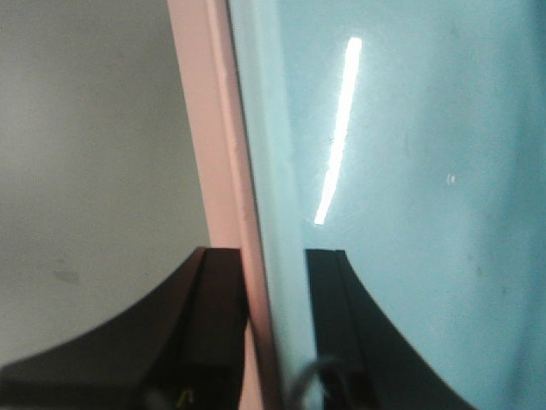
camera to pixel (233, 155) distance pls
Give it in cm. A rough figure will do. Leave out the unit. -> 10
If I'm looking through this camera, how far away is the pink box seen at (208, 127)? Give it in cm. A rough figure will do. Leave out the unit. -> 12
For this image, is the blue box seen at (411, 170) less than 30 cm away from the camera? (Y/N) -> Y.
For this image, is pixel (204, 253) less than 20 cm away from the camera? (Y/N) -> Y.
